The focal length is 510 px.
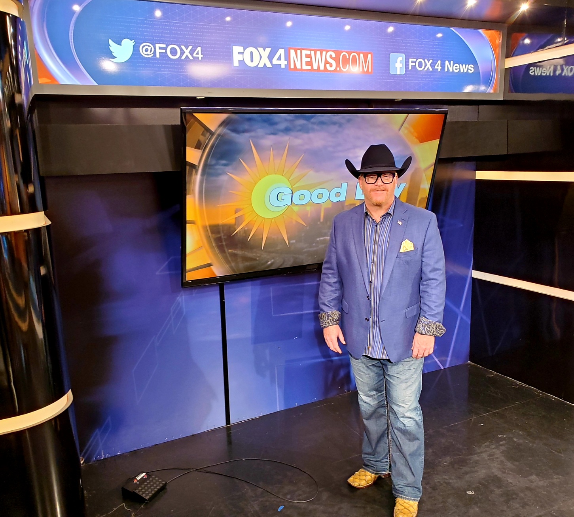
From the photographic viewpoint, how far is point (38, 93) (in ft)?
8.63

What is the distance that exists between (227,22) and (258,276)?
1546 millimetres

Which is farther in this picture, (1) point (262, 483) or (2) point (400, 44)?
(2) point (400, 44)

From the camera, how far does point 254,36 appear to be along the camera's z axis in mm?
3080

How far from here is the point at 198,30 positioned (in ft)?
9.62

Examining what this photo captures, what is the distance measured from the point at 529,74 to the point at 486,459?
2.74 m

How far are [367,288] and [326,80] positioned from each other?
5.08 ft

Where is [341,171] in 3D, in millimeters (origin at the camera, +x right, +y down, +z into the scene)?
(343, -548, 3232)

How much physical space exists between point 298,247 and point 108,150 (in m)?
1.32

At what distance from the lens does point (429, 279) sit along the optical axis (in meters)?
2.46

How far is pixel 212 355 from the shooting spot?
344cm

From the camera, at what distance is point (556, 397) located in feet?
12.4

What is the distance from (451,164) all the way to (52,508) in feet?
11.6

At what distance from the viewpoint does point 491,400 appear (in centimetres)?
379

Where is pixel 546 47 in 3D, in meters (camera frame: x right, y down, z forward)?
(1.84, -1.50, 3.63)

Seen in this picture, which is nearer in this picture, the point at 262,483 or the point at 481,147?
the point at 262,483

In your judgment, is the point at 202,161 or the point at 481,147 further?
the point at 481,147

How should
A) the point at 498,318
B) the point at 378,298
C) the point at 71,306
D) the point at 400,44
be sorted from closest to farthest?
the point at 378,298 → the point at 71,306 → the point at 400,44 → the point at 498,318

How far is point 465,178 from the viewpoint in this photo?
4.20 meters

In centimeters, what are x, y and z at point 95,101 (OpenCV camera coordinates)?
(-106, -87, 282)

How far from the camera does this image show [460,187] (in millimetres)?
4184

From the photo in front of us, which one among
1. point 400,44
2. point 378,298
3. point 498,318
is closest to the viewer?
point 378,298

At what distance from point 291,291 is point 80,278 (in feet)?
4.64
